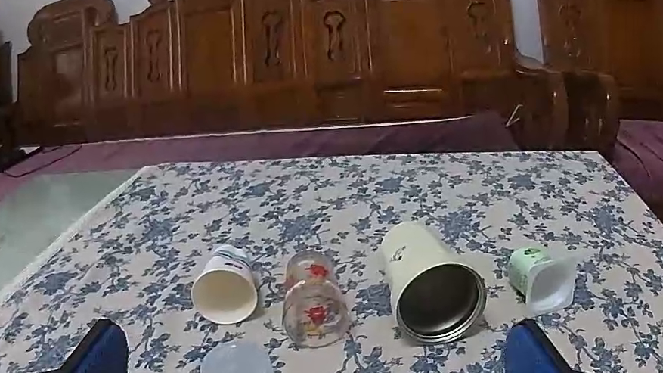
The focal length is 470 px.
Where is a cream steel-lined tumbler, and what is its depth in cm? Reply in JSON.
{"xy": [432, 292], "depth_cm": 45.5}
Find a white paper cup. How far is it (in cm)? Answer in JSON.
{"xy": [228, 284], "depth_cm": 49.6}
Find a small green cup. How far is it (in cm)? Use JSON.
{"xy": [542, 278], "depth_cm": 43.8}
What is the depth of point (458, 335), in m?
0.431
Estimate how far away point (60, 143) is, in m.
1.863
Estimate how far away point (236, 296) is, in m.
0.501
